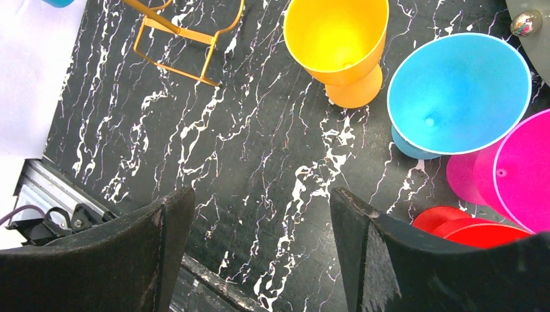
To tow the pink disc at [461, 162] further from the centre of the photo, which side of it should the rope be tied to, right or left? Right.
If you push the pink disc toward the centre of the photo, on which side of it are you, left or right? Right.
